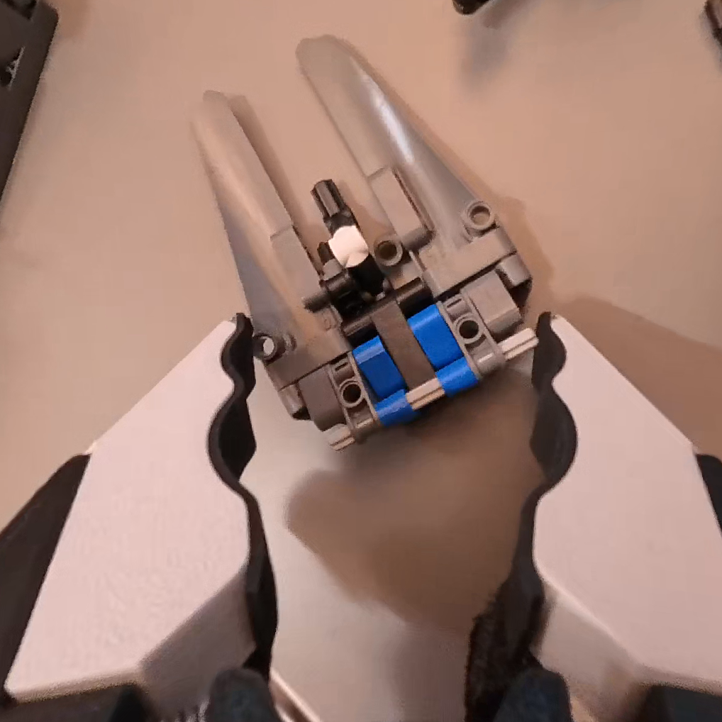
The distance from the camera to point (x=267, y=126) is 6.8 inches.
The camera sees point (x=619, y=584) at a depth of 2.6 inches.
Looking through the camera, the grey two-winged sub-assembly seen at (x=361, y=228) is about 6.4 inches away.
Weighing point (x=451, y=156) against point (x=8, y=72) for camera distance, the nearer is point (x=451, y=156).
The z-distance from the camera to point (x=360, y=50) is 6.6 inches.
